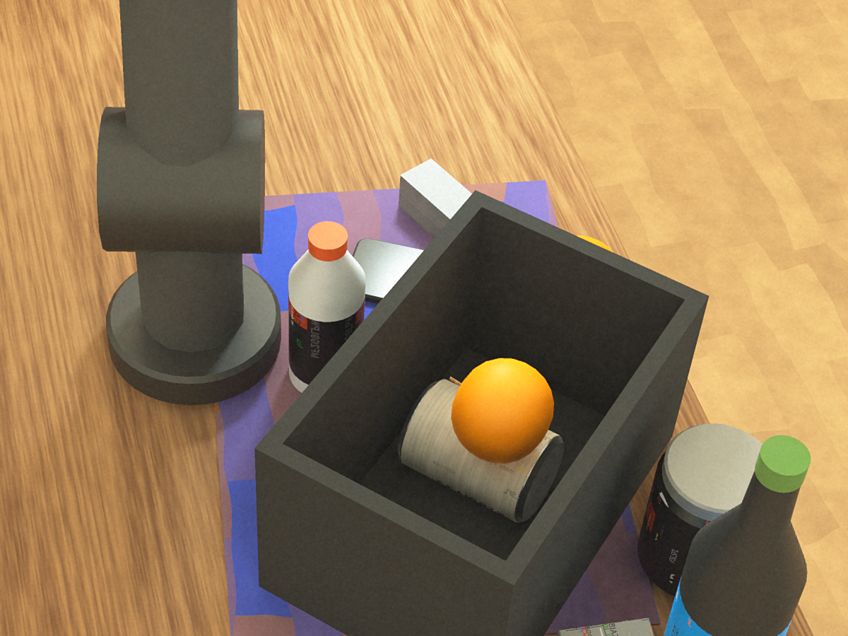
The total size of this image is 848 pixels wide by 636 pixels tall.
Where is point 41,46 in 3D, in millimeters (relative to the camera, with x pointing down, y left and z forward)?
(-265, 373, 1695)

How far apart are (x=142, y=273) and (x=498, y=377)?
1.005 feet

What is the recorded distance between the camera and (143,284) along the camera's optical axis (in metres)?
1.37

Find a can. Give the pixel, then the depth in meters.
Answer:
(468,472), 1.309 meters

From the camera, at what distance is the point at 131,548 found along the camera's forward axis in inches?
51.80

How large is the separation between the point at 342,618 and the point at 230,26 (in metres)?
0.43

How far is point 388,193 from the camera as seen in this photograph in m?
1.58

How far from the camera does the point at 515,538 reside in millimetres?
1334

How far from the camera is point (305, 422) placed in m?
1.20

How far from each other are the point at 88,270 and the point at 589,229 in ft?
1.46

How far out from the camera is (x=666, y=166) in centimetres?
279.0

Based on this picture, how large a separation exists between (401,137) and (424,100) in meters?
0.06

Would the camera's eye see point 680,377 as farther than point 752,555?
Yes

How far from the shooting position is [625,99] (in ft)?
9.49

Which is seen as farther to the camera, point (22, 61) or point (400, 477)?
point (22, 61)

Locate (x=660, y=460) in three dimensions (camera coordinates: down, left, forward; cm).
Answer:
(10.4, -17.3, 127.1)

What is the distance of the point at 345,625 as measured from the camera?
4.148 feet

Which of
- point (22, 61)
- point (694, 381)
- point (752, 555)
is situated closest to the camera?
point (752, 555)
